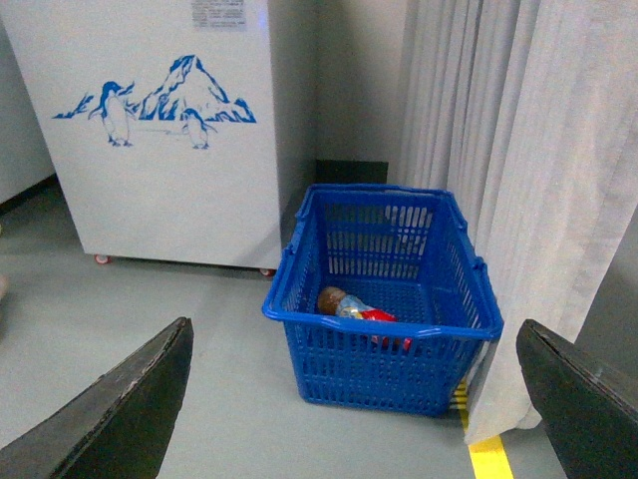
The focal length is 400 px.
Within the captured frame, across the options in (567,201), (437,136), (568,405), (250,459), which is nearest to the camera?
(568,405)

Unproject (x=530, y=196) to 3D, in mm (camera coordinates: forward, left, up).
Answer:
(458, -245, 56)

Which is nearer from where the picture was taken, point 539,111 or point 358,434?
point 539,111

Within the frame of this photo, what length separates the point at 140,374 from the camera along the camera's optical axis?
0.251 ft

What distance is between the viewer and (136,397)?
0.074m

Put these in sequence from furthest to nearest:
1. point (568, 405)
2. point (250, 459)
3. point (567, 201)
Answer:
point (250, 459) → point (567, 201) → point (568, 405)

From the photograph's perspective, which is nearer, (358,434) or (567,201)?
(567,201)

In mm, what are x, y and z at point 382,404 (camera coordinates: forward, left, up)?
(673, -107, -273)

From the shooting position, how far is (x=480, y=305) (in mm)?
560

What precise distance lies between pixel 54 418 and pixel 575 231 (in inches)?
19.84

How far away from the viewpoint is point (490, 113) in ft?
1.894

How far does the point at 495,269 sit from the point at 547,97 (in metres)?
0.238

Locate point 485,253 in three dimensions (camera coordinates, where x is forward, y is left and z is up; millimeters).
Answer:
(601, -253, -14)

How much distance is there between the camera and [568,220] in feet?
1.394

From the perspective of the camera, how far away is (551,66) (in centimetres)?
40.1

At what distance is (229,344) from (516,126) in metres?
0.628

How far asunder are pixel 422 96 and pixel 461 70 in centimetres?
23.3

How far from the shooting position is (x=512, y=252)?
1.670 feet

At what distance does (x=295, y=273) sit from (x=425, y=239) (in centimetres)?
36.0

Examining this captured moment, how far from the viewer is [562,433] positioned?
0.279 ft

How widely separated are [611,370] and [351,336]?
0.518 m

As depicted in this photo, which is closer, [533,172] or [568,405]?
[568,405]

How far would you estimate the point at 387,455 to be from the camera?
62.2 cm
